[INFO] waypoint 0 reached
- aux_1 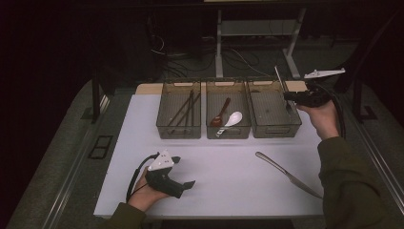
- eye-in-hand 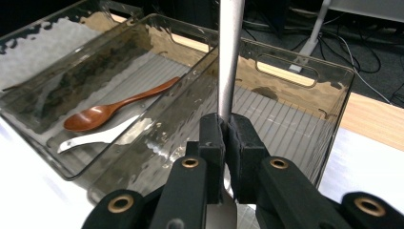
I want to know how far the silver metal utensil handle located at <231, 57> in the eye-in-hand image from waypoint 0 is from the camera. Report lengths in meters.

0.083 meters

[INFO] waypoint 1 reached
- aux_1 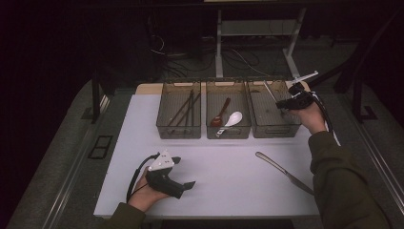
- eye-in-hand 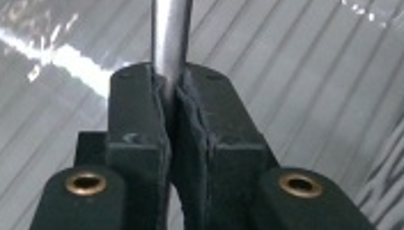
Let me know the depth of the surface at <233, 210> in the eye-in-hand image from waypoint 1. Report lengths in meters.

0.077 meters

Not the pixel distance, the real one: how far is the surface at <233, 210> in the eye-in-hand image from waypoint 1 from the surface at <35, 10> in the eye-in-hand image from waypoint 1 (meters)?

0.145 meters

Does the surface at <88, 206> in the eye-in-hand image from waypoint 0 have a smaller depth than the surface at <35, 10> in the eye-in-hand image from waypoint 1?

No

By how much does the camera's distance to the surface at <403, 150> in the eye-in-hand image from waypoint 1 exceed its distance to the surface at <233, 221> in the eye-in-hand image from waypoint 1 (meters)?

0.098 meters

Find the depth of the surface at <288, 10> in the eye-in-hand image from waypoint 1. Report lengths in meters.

0.207 meters

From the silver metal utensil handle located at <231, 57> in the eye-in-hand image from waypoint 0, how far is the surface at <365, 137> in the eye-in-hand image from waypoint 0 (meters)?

0.265 meters

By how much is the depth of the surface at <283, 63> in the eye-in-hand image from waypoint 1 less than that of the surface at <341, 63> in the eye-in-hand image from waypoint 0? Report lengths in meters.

1.113 meters

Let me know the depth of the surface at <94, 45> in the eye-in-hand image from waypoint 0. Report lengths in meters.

0.318 meters

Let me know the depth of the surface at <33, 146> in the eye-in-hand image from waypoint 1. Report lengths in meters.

0.175 meters

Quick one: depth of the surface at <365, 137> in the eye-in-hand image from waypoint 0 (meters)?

0.257 meters

